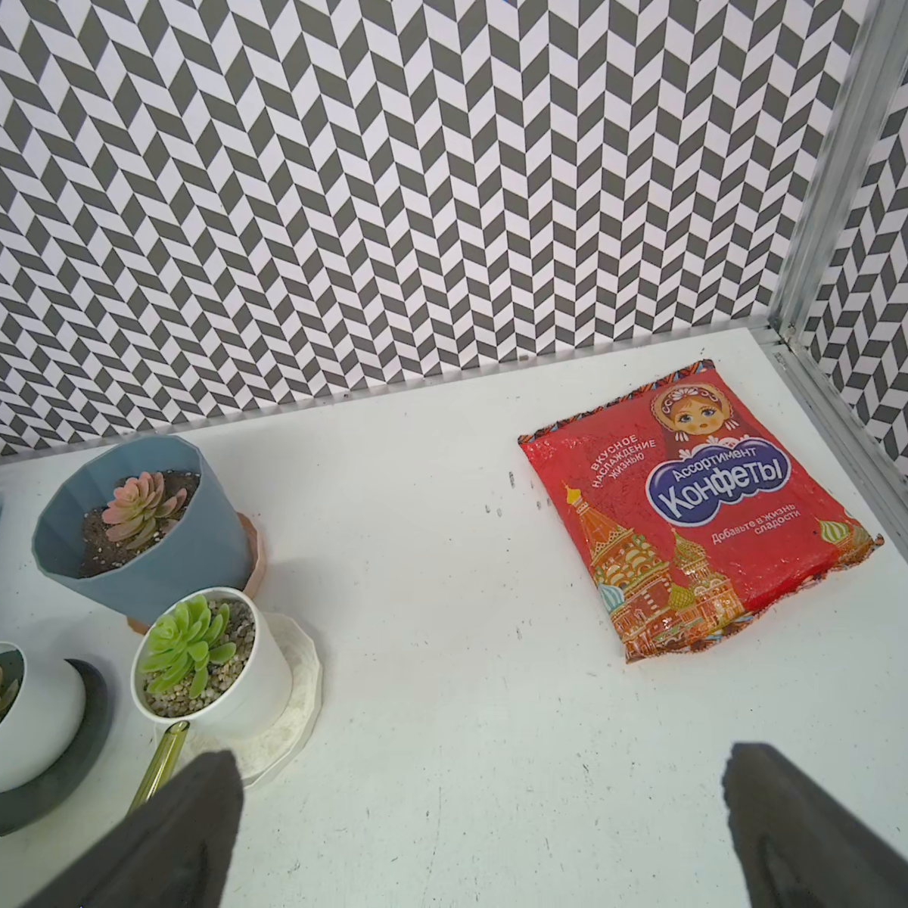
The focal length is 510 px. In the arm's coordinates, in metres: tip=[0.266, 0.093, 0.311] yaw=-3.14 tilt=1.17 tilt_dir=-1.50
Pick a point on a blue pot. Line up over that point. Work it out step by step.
Blue pot: pixel (204, 556)
Spot straight below the gripper: (533, 889)
Offset right in the picture ≈ -0.252 m
Offset up in the picture ≈ 0.201 m
Picture right, in the arm's axes = (cos(yaw), sin(yaw)) = (cos(-3.14), sin(-3.14)) = (-1.000, -0.002)
Picture up, in the arm's axes = (-sin(yaw), cos(yaw)) = (0.002, -1.000)
Move = offset right · picture right + offset up · picture up = -0.252 · (-1.000, -0.002) + 0.201 · (0.002, -1.000) = (0.252, -0.200) m
Target = tip + move = (0.266, 0.093) + (0.252, -0.200) = (0.518, -0.107) m
Distance to move = √(0.252² + (-0.200)²) = 0.322 m
Lined up already (within 0.02 m)? 0.322 ≥ 0.02, so no
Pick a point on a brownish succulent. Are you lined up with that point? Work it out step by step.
Brownish succulent: pixel (138, 505)
Spot straight below the gripper: (533, 889)
Offset right in the picture ≈ -0.296 m
Offset up in the picture ≈ 0.225 m
Picture right, in the arm's axes = (cos(yaw), sin(yaw)) = (cos(-3.14), sin(-3.14)) = (-1.000, -0.002)
Picture up, in the arm's axes = (-sin(yaw), cos(yaw)) = (0.002, -1.000)
Move = offset right · picture right + offset up · picture up = -0.296 · (-1.000, -0.002) + 0.225 · (0.002, -1.000) = (0.296, -0.224) m
Target = tip + move = (0.266, 0.093) + (0.296, -0.224) = (0.562, -0.131) m
Distance to move = √(0.296² + (-0.224)²) = 0.371 m
Lined up (within 0.02 m)? 0.371 ≥ 0.02, so no
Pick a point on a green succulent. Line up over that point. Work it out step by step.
Green succulent: pixel (184, 635)
Spot straight below the gripper: (533, 889)
Offset right in the picture ≈ -0.224 m
Offset up in the picture ≈ 0.123 m
Picture right, in the arm's axes = (cos(yaw), sin(yaw)) = (cos(-3.14), sin(-3.14)) = (-1.000, -0.002)
Picture up, in the arm's axes = (-sin(yaw), cos(yaw)) = (0.002, -1.000)
Move = offset right · picture right + offset up · picture up = -0.224 · (-1.000, -0.002) + 0.123 · (0.002, -1.000) = (0.224, -0.123) m
Target = tip + move = (0.266, 0.093) + (0.224, -0.123) = (0.490, -0.030) m
Distance to move = √(0.224² + (-0.123)²) = 0.256 m
Lined up already (within 0.02 m)? 0.256 ≥ 0.02, so no
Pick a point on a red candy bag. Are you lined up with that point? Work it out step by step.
Red candy bag: pixel (704, 524)
Spot straight below the gripper: (533, 889)
Offset right in the picture ≈ 0.160 m
Offset up in the picture ≈ 0.220 m
Picture right, in the arm's axes = (cos(yaw), sin(yaw)) = (cos(-3.14), sin(-3.14)) = (-1.000, -0.002)
Picture up, in the arm's axes = (-sin(yaw), cos(yaw)) = (0.002, -1.000)
Move = offset right · picture right + offset up · picture up = 0.160 · (-1.000, -0.002) + 0.220 · (0.002, -1.000) = (-0.160, -0.220) m
Target = tip + move = (0.266, 0.093) + (-0.160, -0.220) = (0.106, -0.127) m
Distance to move = √((-0.160)² + (-0.220)²) = 0.272 m
Lined up (within 0.02 m)? 0.272 ≥ 0.02, so no
